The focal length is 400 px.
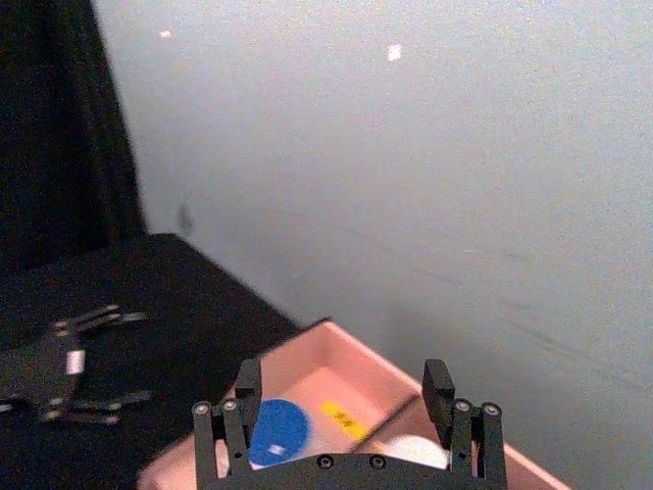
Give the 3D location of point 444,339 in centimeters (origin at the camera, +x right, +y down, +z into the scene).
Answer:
(12.1, 9.4, 39.8)

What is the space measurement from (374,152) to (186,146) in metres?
0.42

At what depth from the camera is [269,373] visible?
0.35 meters

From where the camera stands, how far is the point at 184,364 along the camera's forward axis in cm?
51.5

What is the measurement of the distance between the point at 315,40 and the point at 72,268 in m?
0.60

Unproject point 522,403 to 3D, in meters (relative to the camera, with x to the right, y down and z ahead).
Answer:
(0.178, 0.141, 0.354)

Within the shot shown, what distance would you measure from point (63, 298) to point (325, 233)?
1.497 ft

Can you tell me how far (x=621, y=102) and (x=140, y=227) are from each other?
95.8 cm

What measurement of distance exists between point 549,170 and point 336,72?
0.712 feet

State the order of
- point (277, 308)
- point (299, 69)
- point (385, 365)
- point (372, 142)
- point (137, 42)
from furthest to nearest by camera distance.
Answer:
point (137, 42) > point (277, 308) > point (299, 69) > point (372, 142) > point (385, 365)

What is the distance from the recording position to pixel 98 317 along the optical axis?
0.37 metres

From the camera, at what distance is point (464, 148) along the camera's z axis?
0.32 m

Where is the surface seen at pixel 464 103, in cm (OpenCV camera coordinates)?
(10.9, -10.9, 30.7)

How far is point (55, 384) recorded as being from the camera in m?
0.31

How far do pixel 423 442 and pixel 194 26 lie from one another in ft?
1.89

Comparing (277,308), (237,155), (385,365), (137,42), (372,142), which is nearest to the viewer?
(385,365)

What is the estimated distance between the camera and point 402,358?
453mm

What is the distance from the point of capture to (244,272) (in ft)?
2.22

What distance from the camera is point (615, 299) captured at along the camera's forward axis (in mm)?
273

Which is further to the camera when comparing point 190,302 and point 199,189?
point 199,189

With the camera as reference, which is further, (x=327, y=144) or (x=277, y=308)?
(x=277, y=308)

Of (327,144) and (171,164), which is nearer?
(327,144)

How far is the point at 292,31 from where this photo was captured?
41.6cm
